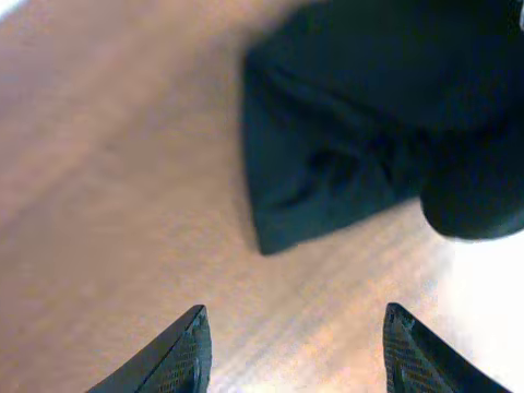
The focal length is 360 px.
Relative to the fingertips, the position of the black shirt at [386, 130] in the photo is higher.
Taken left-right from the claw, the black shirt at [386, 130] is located 0.09 m to the right.
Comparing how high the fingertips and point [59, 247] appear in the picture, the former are lower.
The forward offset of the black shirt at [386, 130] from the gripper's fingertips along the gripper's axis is 0.27 m.
